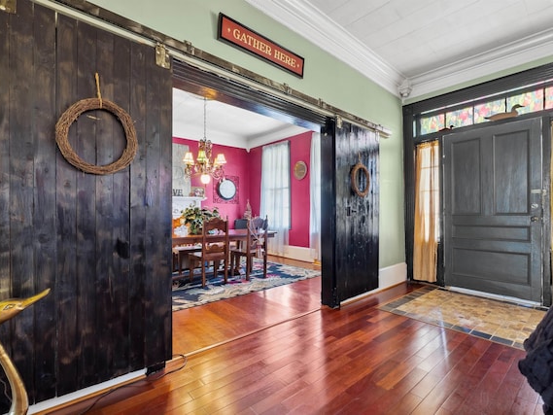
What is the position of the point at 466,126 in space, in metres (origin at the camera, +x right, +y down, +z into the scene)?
(2.56, -1.09, 3.65)

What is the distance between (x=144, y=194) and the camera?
1839 millimetres

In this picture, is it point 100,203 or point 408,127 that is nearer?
point 100,203

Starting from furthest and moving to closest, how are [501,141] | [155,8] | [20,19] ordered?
[501,141]
[155,8]
[20,19]

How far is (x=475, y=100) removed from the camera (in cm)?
361

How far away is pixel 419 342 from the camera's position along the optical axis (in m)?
2.25

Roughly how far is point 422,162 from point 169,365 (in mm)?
4032

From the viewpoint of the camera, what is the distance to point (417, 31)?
298 centimetres

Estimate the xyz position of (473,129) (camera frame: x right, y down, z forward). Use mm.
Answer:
(2603, -1024, 3556)

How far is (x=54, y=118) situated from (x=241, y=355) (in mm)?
1929

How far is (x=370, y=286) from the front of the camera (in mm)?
3574

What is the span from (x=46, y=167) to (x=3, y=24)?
700mm

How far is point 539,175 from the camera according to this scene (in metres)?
3.06

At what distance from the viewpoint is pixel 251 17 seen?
7.87 ft

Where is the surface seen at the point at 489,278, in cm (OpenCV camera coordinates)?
(270, 90, 341)

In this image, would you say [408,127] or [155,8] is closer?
[155,8]

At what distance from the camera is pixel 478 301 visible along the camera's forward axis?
328 centimetres

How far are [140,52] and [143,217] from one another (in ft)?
3.45

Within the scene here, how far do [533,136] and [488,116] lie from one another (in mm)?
589

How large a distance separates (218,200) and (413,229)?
15.0ft

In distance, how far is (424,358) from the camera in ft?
6.60

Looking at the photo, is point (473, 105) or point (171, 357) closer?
point (171, 357)

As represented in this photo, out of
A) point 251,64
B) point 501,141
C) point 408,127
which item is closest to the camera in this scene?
point 251,64
